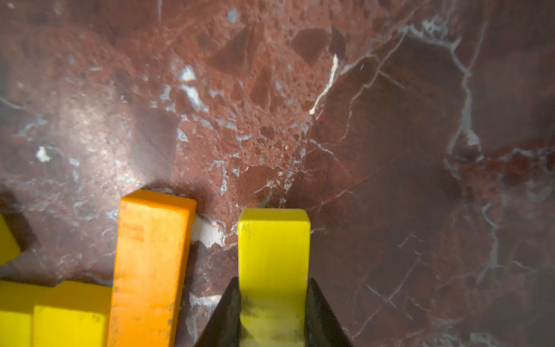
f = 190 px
The surface at (83, 293) appears at a camera distance of 9.6 centimetres.
Seen from the camera, of the surface at (454, 296) and the surface at (236, 221) the further one is the surface at (454, 296).
Between the surface at (454, 296) and the surface at (83, 293), the distance is 21.6 centimetres.
The range from the camera to the surface at (44, 198) is 9.1 centimetres.
The image puts the surface at (326, 160) at a depth of 10.1 centimetres.
The camera depth at the surface at (159, 117) is 8.9 centimetres.
The segment joining the surface at (159, 117) and the surface at (81, 116) has a length of 3.3 centimetres.
